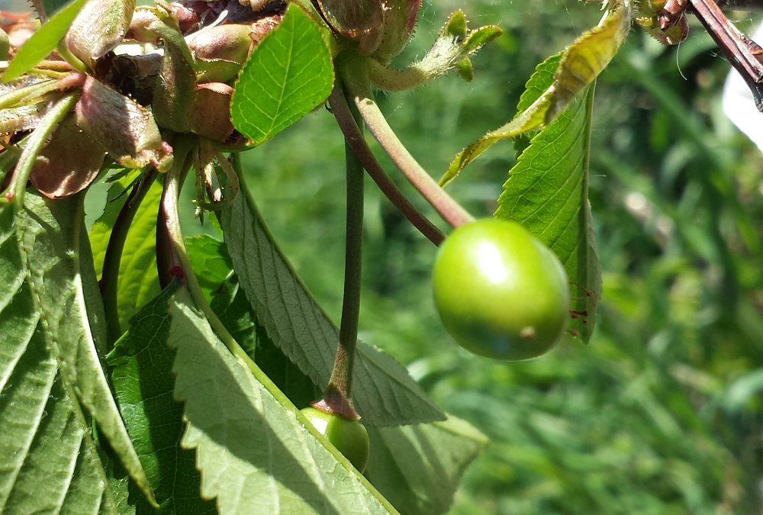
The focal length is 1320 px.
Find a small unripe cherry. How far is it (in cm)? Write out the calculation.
Location: (500, 291)
Endpoints: (452, 233), (548, 349)
Apparent size = sqrt((548 - 452)**2 + (349 - 233)**2) = 151 px
Actual size ~ 1.2 cm
Distance = focal length * actual size / apparent size = 1320 * 1.2 / 151 = 10.5 cm
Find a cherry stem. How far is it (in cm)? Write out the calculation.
Location: (350, 297)
Endpoints: (341, 414), (348, 142)
Apparent size = sqrt((348 - 341)**2 + (414 - 142)**2) = 272 px
Actual size ~ 2.6 cm
Distance = focal length * actual size / apparent size = 1320 * 2.6 / 272 = 12.6 cm
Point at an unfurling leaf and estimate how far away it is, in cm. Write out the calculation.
Location: (559, 197)
Endpoints: (541, 65), (584, 339)
Apparent size = sqrt((584 - 541)**2 + (339 - 65)**2) = 277 px
Actual size ~ 2.9 cm
Distance = focal length * actual size / apparent size = 1320 * 2.9 / 277 = 13.8 cm
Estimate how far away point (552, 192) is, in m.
0.137
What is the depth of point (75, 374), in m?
0.121
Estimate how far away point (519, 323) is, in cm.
10.5
